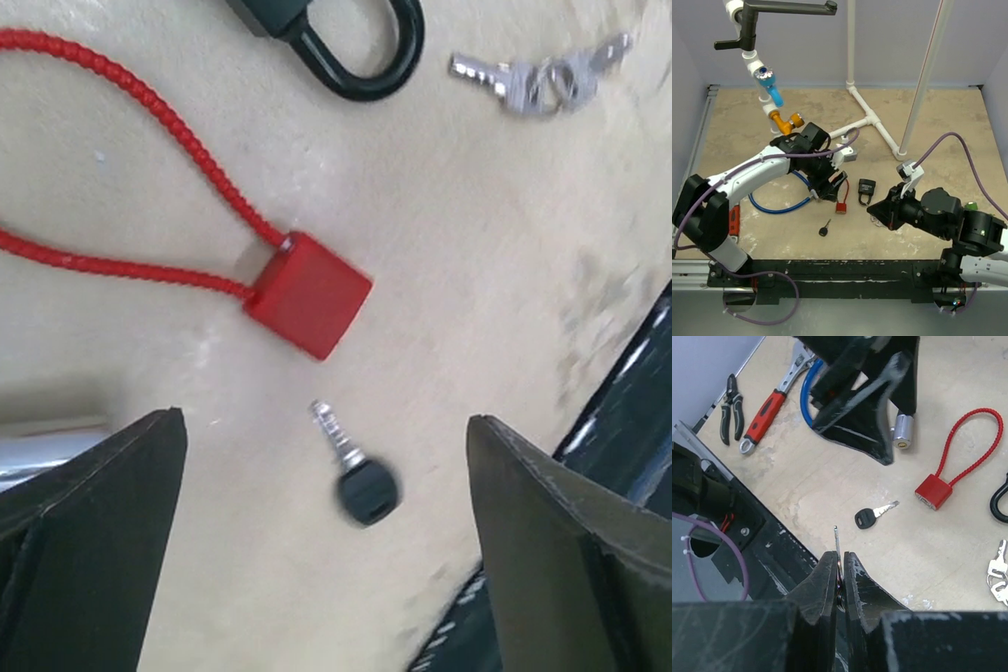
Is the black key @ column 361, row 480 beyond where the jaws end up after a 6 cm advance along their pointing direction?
nope
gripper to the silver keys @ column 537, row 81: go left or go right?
right
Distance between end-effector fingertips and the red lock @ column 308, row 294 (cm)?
6.7 cm
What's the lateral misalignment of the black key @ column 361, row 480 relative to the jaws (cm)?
right 0.9 cm
